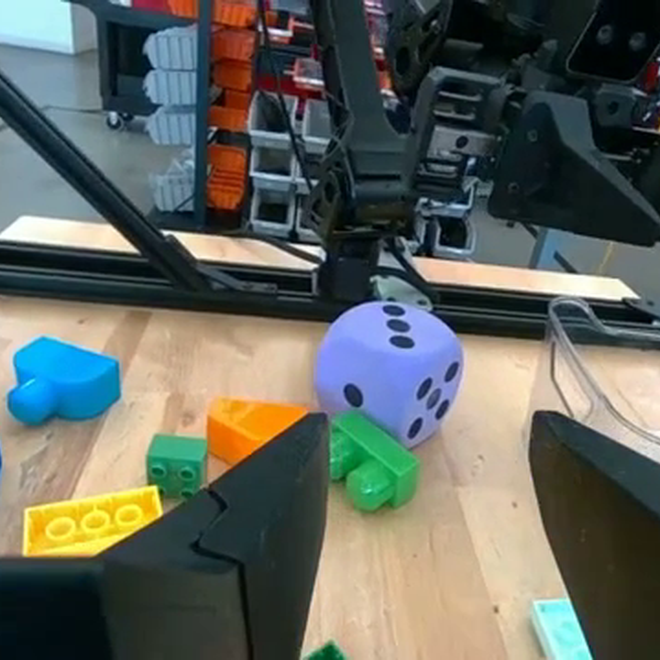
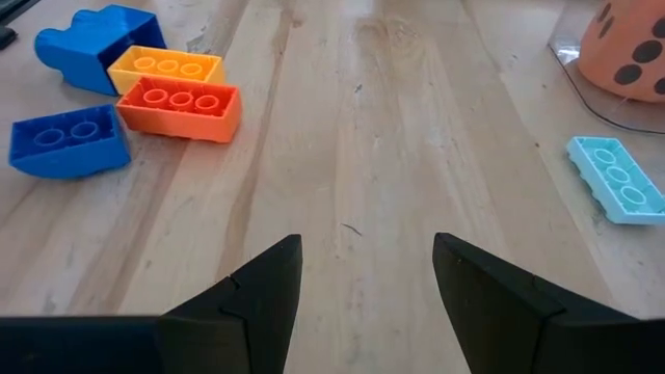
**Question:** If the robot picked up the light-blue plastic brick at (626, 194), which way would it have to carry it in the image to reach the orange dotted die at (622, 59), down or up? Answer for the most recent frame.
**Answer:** up

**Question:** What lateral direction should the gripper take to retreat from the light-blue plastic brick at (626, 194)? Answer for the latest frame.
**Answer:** left

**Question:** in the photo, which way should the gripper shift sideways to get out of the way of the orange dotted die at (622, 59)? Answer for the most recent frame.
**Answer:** left

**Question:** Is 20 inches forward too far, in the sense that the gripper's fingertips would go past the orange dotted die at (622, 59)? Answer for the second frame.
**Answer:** yes

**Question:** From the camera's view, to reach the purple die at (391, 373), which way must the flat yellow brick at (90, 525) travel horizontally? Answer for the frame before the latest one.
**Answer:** right

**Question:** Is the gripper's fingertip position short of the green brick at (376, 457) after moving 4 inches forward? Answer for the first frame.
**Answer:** yes

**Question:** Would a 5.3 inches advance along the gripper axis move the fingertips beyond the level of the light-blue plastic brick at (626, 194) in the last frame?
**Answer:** yes

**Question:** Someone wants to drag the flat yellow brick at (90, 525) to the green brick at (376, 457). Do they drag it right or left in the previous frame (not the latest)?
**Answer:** right

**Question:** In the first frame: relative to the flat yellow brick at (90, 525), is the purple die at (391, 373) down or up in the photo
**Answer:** up

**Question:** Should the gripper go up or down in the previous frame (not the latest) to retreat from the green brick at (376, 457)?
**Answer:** up

